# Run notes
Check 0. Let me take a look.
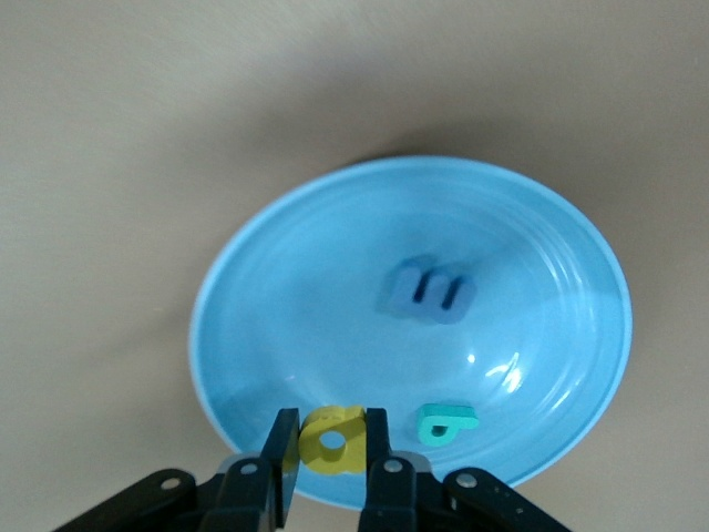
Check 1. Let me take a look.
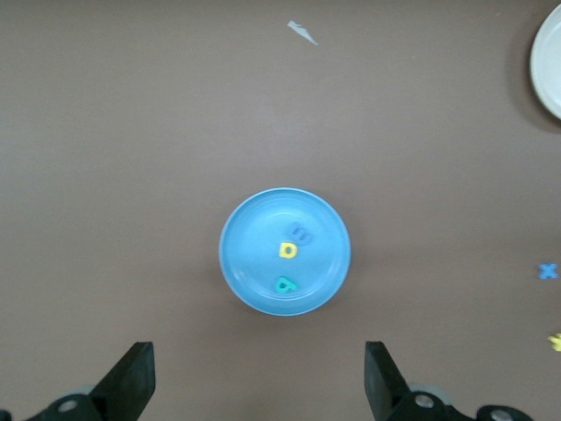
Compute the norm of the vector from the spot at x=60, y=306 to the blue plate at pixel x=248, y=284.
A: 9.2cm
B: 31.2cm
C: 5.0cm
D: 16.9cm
B
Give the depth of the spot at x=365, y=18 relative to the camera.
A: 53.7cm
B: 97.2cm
A
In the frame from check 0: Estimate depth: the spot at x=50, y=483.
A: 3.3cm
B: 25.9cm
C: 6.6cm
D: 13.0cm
B
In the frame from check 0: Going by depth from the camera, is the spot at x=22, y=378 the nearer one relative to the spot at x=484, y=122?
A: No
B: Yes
A
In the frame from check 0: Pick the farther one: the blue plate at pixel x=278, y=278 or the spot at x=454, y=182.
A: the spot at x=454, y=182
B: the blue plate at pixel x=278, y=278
B
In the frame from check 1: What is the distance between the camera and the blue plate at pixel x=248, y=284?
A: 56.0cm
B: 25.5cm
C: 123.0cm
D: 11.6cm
A
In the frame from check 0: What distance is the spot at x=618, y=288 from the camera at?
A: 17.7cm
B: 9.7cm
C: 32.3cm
A
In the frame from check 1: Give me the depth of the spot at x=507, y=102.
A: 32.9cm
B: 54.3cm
B
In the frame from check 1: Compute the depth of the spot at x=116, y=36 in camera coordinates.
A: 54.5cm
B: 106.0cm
A
